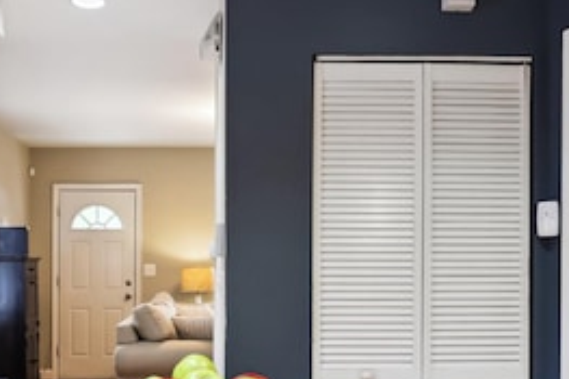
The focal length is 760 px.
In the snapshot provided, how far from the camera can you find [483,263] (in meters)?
2.80

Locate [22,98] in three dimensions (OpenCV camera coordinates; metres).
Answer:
(-1.94, -0.67, 5.49)

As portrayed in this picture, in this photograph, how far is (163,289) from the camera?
26.0 ft

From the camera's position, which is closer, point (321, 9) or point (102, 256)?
point (321, 9)

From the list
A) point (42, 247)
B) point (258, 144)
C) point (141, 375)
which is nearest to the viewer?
point (258, 144)

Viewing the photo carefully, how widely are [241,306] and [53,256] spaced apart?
5629mm

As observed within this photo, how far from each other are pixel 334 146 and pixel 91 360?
575cm

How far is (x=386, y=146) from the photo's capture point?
9.08 feet

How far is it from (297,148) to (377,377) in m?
0.86

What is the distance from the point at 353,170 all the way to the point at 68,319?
5735 mm

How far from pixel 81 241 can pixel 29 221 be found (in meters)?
0.57

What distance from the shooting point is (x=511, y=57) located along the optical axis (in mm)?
2867

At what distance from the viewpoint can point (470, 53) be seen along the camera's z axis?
2.84 meters

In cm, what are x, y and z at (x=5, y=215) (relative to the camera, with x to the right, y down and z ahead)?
(-259, 24, 680)

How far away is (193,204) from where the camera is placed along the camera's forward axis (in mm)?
8014

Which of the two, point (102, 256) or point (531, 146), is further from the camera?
point (102, 256)

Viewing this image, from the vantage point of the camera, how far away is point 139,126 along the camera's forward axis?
22.4 ft

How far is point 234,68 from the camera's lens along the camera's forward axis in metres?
2.69

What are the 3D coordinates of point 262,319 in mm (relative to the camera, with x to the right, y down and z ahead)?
(-80, 458, 2641)

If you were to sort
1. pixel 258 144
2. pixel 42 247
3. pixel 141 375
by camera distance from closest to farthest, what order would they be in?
pixel 258 144, pixel 141 375, pixel 42 247

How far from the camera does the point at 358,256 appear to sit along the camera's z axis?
272 centimetres

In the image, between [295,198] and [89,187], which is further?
[89,187]

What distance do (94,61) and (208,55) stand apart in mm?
1006
